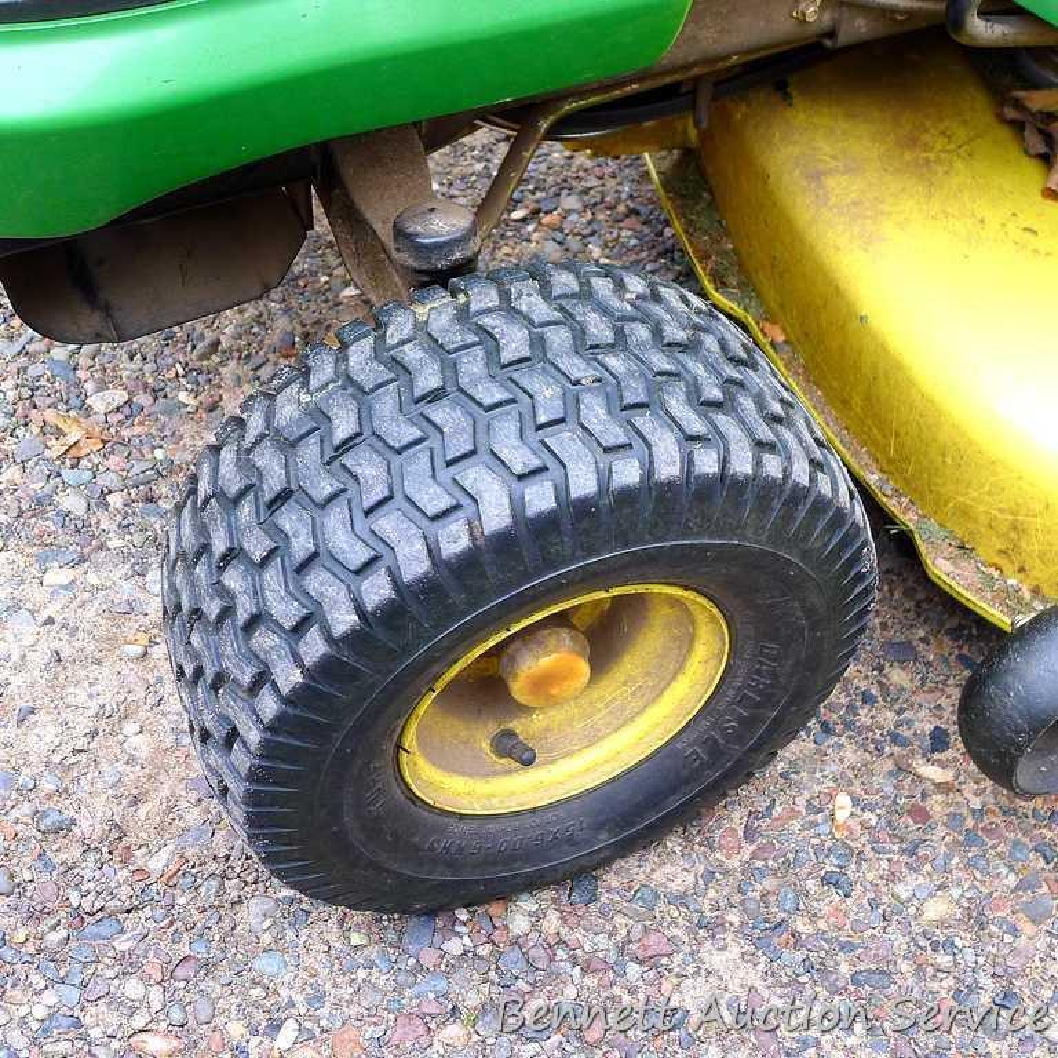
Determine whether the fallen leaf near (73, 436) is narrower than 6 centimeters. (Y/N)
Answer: Y
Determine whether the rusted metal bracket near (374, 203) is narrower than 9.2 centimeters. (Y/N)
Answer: Y
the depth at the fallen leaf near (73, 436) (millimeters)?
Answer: 1397 millimeters
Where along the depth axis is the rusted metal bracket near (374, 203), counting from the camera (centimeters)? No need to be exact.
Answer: 104 centimeters
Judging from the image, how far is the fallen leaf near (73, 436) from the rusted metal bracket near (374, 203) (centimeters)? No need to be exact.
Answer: 44 centimeters
